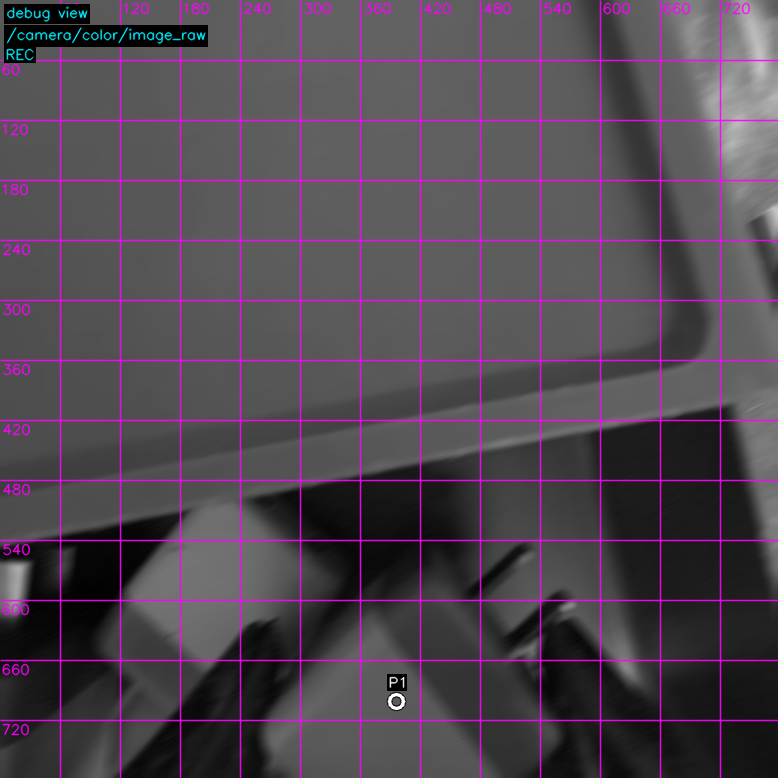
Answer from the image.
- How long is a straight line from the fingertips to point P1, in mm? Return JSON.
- {"result_mm": 26}
